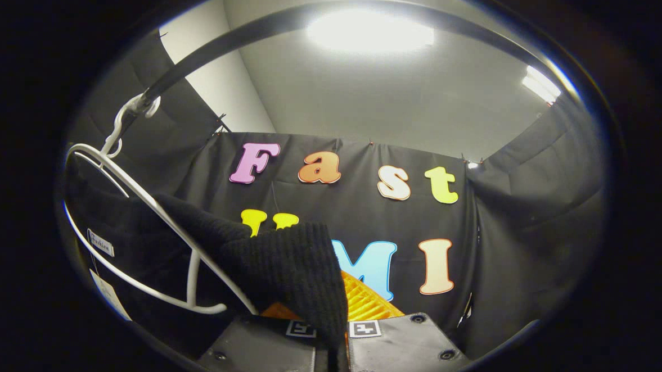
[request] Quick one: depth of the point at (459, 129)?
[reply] approx. 2.09 m
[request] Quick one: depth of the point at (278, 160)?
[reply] approx. 1.02 m
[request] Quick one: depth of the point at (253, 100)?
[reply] approx. 1.99 m
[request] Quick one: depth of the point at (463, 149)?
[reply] approx. 2.42 m
